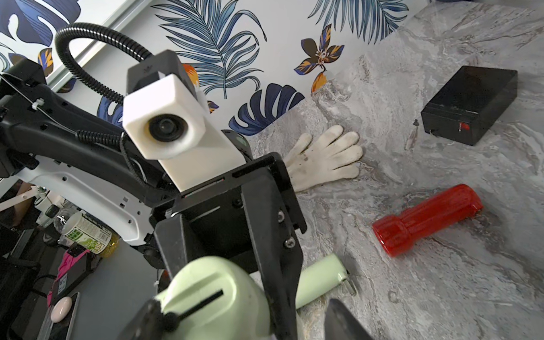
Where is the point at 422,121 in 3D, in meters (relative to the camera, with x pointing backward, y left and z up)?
(-0.457, -0.237, 0.073)

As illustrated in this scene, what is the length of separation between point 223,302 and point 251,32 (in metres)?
0.66

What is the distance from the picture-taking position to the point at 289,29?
669mm

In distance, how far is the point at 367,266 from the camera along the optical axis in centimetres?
39.3

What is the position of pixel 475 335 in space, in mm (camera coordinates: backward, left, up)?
(-302, -203, -156)

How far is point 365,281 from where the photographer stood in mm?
382

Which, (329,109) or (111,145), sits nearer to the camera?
(111,145)

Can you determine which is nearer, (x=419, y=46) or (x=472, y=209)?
(x=472, y=209)

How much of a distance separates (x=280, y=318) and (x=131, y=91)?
12.9 centimetres

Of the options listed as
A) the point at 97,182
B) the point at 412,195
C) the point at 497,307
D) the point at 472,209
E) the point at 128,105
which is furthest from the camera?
the point at 412,195

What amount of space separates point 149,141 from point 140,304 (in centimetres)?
54.5

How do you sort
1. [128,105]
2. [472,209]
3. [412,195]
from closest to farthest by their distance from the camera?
1. [128,105]
2. [472,209]
3. [412,195]

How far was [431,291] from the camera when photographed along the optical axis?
13.43 inches

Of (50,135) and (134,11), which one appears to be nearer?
(50,135)

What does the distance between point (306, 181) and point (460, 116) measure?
0.828 ft

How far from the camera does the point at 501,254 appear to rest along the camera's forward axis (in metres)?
0.33

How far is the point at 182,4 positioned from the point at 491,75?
1.881 feet

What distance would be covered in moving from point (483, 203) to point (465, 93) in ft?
0.50

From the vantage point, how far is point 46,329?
659 millimetres

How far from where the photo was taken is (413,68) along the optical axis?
0.57 meters

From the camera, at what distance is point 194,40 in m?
0.62

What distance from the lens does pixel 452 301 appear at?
1.072 feet

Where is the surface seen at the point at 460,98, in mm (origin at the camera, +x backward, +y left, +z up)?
(-420, -269, 98)
